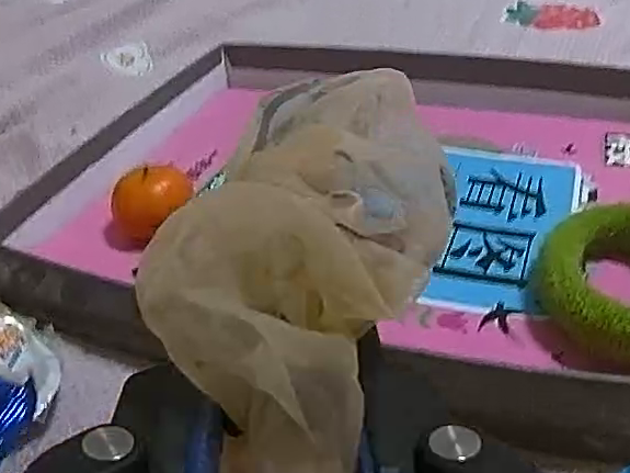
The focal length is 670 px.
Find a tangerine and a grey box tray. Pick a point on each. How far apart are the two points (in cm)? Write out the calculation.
Tangerine: pixel (147, 192), depth ≈ 29.1 cm
Grey box tray: pixel (573, 415), depth ≈ 17.0 cm
Difference in the image plane ≈ 15.4 cm
Depth difference = 29.1 − 17.0 = 12.1 cm
Straight-line distance = √(difference in the image plane² + depth difference²) = √(15.4² + 12.1²) = 19.6 cm
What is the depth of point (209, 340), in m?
0.092
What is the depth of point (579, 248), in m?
0.230
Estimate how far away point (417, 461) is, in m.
0.077
